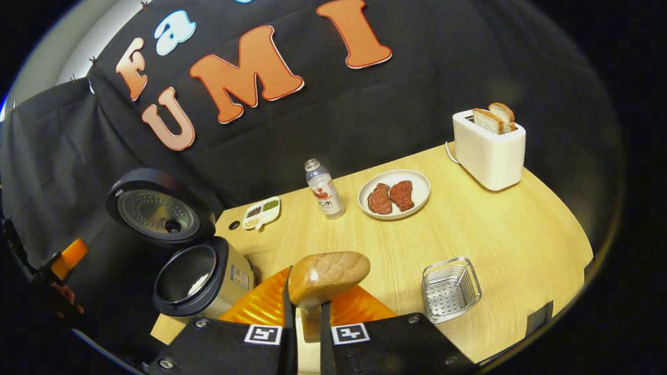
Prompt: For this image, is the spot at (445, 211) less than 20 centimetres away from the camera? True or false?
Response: false

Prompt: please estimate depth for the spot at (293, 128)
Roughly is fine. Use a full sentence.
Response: In camera coordinates, the spot at (293, 128) has a depth of 71 centimetres.

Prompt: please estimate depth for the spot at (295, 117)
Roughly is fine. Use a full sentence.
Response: Seen from the camera, the spot at (295, 117) lies at a depth of 68 centimetres.

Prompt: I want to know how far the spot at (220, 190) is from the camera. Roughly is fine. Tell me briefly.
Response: The scene depth at the spot at (220, 190) is 88 centimetres.

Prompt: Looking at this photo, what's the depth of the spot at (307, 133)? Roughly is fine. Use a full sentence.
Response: The spot at (307, 133) appears at a camera distance of 72 centimetres.

